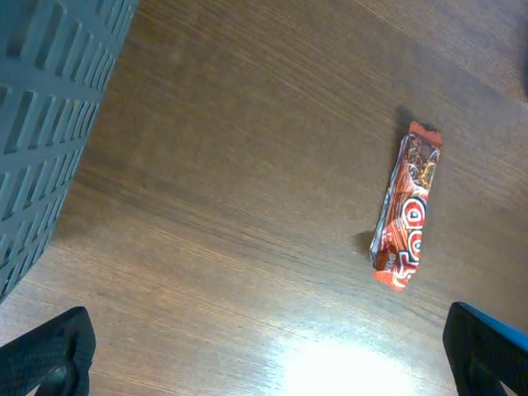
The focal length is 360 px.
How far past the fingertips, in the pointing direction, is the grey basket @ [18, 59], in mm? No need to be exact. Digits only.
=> 63
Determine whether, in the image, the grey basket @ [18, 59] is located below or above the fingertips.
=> above
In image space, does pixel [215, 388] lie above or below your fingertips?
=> below
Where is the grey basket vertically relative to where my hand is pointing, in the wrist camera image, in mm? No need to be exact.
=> 61 up
